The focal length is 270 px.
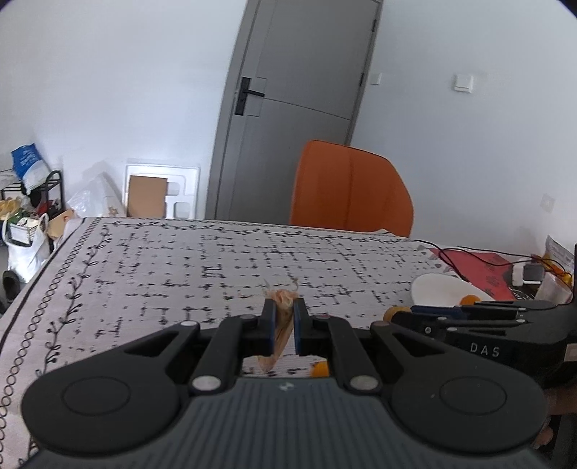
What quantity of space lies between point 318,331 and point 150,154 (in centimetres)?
162.0

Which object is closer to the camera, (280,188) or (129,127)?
(129,127)

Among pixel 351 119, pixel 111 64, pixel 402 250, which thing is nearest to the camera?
pixel 402 250

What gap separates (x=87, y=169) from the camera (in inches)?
50.31

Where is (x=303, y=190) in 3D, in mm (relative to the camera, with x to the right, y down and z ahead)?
(44, -128, 671)

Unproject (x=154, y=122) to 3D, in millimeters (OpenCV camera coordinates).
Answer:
(-763, -684, 1305)

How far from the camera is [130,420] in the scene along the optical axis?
4.1 cm

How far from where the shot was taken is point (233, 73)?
4.272 ft

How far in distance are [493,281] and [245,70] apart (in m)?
1.539

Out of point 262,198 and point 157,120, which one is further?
point 262,198

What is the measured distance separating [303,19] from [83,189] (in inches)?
64.21

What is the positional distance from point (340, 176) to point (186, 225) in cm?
51.5

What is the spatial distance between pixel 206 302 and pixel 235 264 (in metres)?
0.085

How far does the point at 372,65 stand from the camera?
57.30 inches

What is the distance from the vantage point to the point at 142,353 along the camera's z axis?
0.235 ft

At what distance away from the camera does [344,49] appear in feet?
4.572

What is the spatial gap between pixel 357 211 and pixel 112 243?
0.716 meters

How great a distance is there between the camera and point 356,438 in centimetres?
4.1

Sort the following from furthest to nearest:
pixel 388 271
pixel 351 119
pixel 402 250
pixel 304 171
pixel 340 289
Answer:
pixel 351 119 > pixel 304 171 > pixel 402 250 > pixel 388 271 > pixel 340 289

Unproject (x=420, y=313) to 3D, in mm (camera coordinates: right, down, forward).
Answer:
(107, 58, 191)

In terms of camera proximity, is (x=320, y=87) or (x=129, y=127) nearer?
(x=129, y=127)

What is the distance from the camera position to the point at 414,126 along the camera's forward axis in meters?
1.176

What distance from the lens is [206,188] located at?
5.207ft
